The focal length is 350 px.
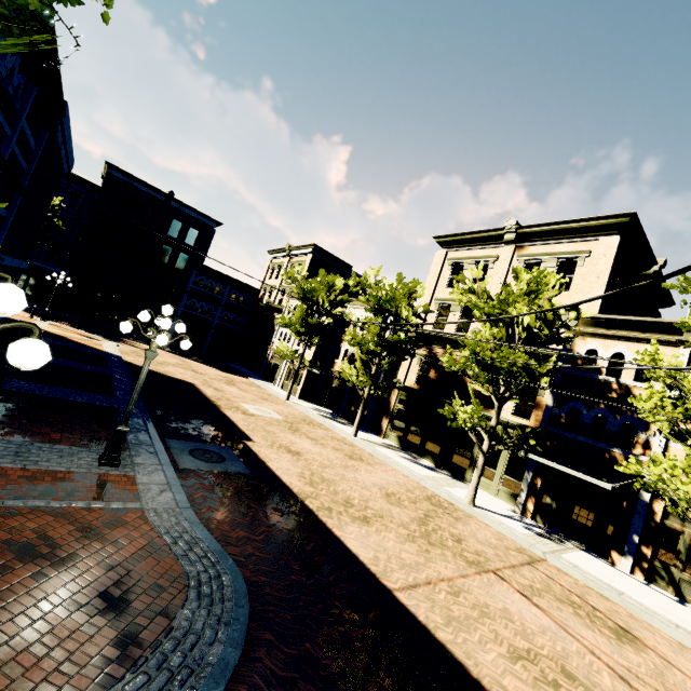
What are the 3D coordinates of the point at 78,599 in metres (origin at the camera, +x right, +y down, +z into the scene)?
(-3.26, 3.10, 4.21)

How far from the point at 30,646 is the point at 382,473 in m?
13.0

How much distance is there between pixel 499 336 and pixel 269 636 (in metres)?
13.1

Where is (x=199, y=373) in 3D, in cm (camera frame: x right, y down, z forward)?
(-1098, 207, 2592)

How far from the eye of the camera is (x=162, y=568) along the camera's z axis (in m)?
5.24

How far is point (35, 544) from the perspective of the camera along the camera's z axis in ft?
15.5

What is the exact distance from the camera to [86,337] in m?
23.7

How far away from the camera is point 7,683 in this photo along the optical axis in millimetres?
3184

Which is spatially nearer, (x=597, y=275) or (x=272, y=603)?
(x=272, y=603)

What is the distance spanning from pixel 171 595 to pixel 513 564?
9590 mm

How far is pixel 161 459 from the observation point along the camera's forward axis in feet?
28.4

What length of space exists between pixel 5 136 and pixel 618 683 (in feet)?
65.1

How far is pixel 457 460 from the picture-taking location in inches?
774

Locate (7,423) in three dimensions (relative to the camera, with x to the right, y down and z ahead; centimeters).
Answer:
(-769, 178, 785)

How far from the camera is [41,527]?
509 centimetres

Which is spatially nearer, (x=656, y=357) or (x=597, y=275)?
(x=656, y=357)

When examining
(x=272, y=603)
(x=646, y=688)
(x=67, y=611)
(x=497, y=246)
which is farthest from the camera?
(x=497, y=246)

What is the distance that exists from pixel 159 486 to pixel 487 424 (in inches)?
648

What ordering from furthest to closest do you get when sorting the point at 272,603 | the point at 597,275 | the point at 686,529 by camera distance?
the point at 597,275 → the point at 686,529 → the point at 272,603

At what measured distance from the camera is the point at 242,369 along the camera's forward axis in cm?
3784

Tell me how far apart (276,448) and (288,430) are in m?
3.84

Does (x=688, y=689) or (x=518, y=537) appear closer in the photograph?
(x=688, y=689)

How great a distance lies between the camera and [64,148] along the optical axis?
717 inches
